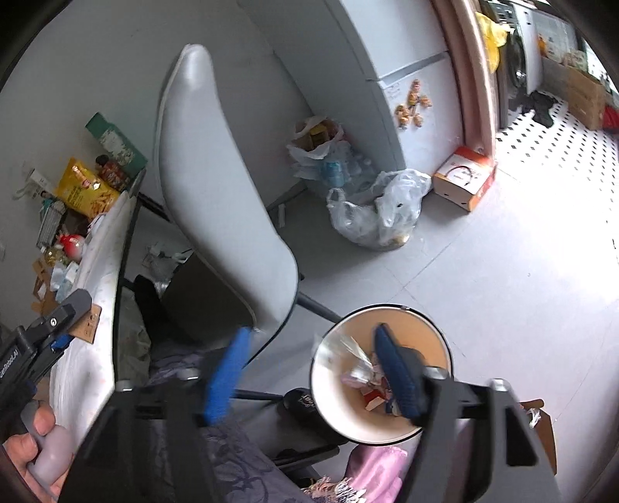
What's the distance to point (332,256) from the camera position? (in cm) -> It's about 98.8 centimeters away.
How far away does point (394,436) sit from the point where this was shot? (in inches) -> Maybe 11.1 inches.
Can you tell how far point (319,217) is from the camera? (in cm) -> Close to 112.9 centimeters.
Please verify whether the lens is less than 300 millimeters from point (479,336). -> no
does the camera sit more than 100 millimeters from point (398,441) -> yes
